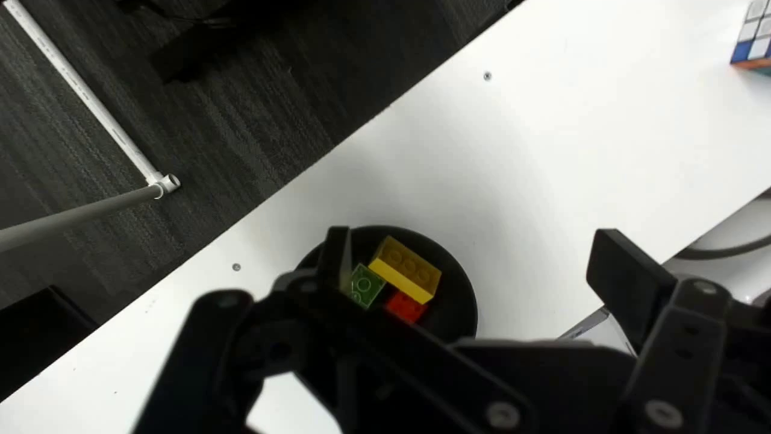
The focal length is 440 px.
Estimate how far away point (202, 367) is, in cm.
8.5
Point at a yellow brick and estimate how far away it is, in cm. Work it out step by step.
Position in the image: (405, 270)
Edges: (377, 250), (435, 291)
Apparent span = √((435 − 377)² + (291 − 250)²) = 71 px
Physical span ≈ 6.3 cm
Depth = focal length × physical span / apparent span = 440 × 6.3 / 71 = 39.0 cm
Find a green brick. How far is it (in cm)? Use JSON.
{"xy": [368, 284], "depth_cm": 41.6}
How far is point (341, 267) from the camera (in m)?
0.128
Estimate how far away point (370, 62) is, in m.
1.145
